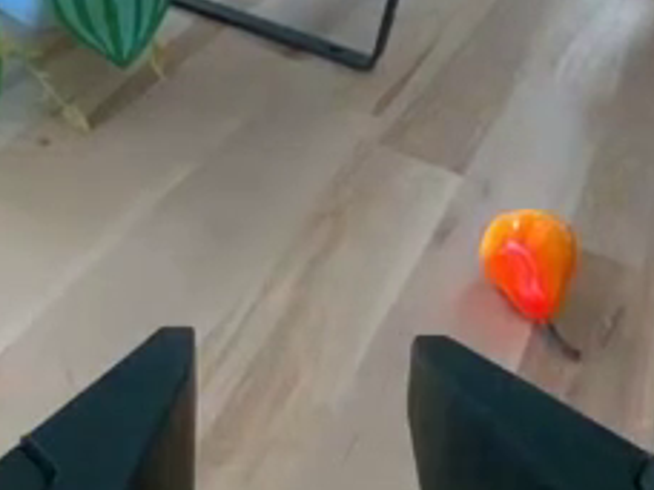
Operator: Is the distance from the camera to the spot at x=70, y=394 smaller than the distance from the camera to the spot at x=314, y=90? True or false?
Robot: true
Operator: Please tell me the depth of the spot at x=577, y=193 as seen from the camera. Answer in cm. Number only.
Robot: 39.3
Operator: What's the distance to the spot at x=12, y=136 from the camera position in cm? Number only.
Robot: 34.4
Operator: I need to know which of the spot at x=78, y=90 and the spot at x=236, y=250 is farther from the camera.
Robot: spot at x=78, y=90
